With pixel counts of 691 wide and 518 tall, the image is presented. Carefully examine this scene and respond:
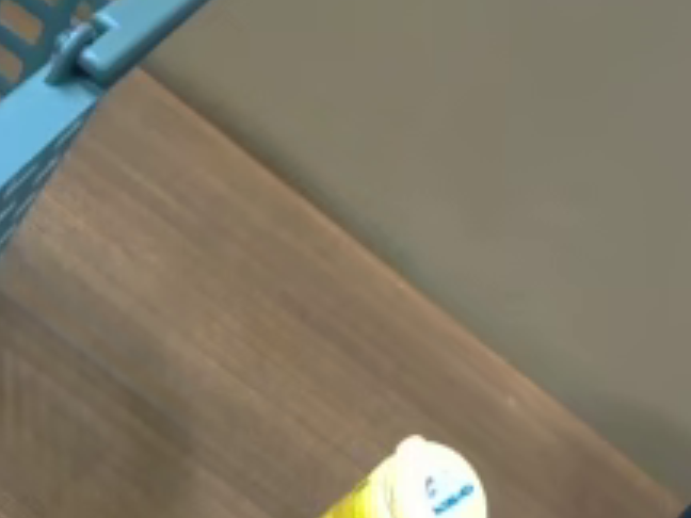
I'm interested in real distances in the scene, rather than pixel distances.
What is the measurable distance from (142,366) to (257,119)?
0.790 ft

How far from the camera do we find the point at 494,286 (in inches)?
29.19

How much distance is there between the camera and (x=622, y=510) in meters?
0.707

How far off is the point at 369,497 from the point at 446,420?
18.6 centimetres

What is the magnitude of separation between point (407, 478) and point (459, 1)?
313 mm

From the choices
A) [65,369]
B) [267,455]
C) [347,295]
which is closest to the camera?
[65,369]

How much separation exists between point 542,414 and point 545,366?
42 millimetres

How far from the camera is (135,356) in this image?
57.4 centimetres

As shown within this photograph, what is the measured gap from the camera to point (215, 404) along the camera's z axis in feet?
1.913

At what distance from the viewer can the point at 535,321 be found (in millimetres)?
742

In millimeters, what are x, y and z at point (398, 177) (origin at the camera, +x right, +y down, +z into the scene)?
(34, -56, 729)

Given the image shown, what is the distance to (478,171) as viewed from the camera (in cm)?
70.5

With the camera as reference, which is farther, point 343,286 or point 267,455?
point 343,286

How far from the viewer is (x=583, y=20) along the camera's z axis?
0.634 meters

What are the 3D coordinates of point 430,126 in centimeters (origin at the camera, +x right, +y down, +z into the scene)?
(5.3, -8.8, 70.2)

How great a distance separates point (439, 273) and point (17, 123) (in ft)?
1.725

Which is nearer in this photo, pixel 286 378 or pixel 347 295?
pixel 286 378

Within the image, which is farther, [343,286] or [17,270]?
[343,286]

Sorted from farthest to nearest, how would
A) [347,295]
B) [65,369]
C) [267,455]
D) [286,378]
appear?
1. [347,295]
2. [286,378]
3. [267,455]
4. [65,369]

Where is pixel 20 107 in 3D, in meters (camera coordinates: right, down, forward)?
(-0.082, -0.038, 0.252)

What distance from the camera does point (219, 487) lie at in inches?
21.58

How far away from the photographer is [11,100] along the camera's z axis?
251mm

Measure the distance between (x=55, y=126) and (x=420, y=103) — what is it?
463 mm
